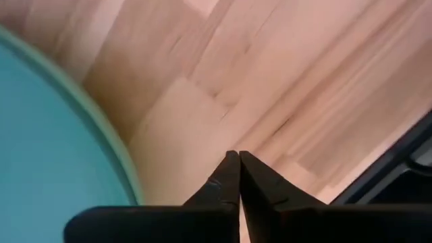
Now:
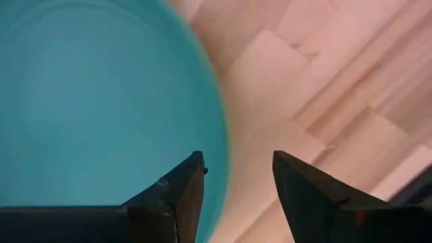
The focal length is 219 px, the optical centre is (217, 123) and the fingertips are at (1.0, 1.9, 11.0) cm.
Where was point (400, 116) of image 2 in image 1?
[312, 161]
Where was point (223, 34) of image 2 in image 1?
[136, 74]
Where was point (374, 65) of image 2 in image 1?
[290, 115]
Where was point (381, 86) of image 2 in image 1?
[295, 135]
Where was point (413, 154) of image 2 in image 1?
[321, 192]
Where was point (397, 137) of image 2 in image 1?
[309, 179]
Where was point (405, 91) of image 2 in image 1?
[314, 140]
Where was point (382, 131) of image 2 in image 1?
[297, 175]
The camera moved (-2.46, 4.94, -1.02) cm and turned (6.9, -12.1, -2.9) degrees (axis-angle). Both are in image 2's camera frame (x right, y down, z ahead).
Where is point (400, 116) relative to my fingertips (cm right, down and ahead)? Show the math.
Match in image 1: (312, 161)
Lens distortion: small
Without the rotation = (312, 161) rotated by (-6.9, 12.1, 2.9) degrees = (375, 203)
Shift in y = 203 − 116 = 87 px
Pixels from centre = 203 − 123 = 80 px
Depth = (focal length × move down − pixels from centre × move ahead) ÷ shift = (219 × 4.94 − 80 × (-1.02)) ÷ 87 = (1081.86 − (-81.6)) ÷ 87 = 1163.46 ÷ 87 = 13.4 cm
Right of the camera ≈ 11.4 cm
Down from the camera ≈ -0.4 cm
From the fingertips = (right, down, depth) − fingertips = (11.4, -0.4, 13.4) − (1.0, 1.9, 11.0) = (10.4, -2.3, 2.4) cm
Is that point where the fingertips would close? no
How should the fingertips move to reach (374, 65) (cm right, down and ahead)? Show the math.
Match in image 1: (290, 115)
Lens distortion: small
Without the rotation = (290, 115) rotated by (-6.9, 12.1, 2.9) degrees = (346, 147)
Shift in y = 147 − 65 = 82 px
Pixels from centre = 147 − 123 = 24 px
Depth = (focal length × move down − pixels from centre × move ahead) ÷ shift = (219 × 4.94 − 24 × (-1.02)) ÷ 82 = (1081.86 − (-24.48)) ÷ 82 = 1106.34 ÷ 82 = 13.5 cm
Right of the camera = (x − centre x) × depth ÷ focal length = (374 − 217) × 13.5 ÷ 219 = 9.7 cm
Down from the camera = (y − centre y) × depth ÷ focal length = (65 − 123) × 13.5 ÷ 219 = -3.6 cm
From the fingertips = (right, down, depth) − fingertips = (9.7, -3.6, 13.5) − (1.0, 1.9, 11.0) = (8.7, -5.5, 2.5) cm
Is that point where the fingertips would close? no
